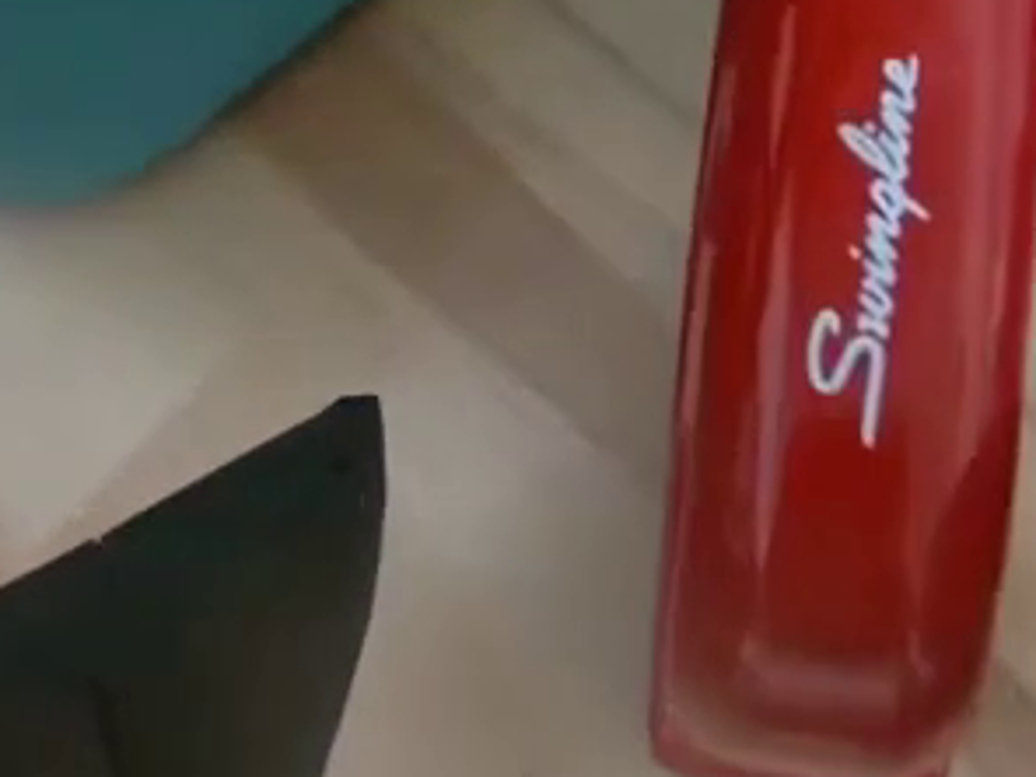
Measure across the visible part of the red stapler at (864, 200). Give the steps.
Physical span ≈ 3.1 cm
Endpoints: (700, 183), (1034, 218)
Span in pixels = √((1034 - 700)² + (218 - 183)²) = 336 px
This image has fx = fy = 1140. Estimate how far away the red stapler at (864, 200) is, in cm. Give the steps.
Depth = focal length · physical span / span in pixels = 1140 · 3.1 / 336 = 10.5 cm
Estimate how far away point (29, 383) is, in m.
0.176
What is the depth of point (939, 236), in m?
0.101
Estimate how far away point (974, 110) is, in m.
0.103
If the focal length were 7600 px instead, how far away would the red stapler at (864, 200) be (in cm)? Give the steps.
Depth = focal length · physical span / span in pixels = 7600 · 3.1 / 336 = 70.1 cm
